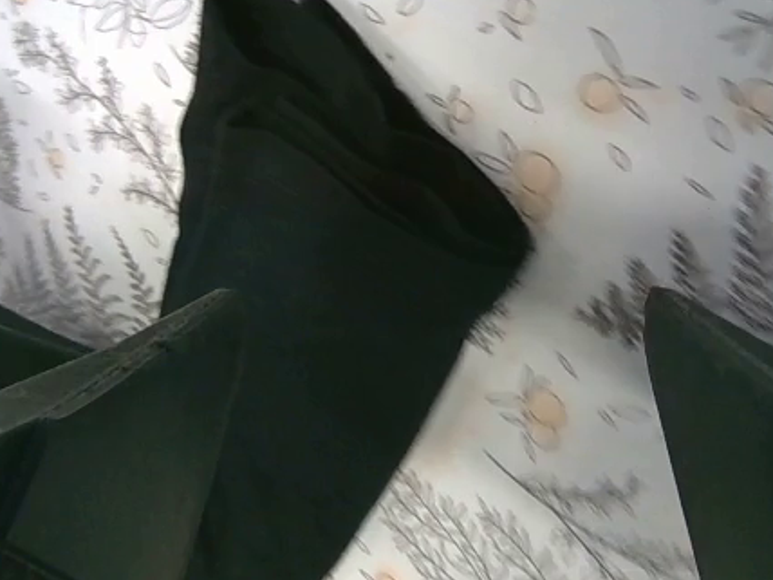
If the robot turned its wrist camera as little as possible so that the floral cloth at <708, 8> just slipped out of view, would it turn right or left? -> left
To centre the floral cloth at <708, 8>, which direction would be productive to pan, left or right? -> right
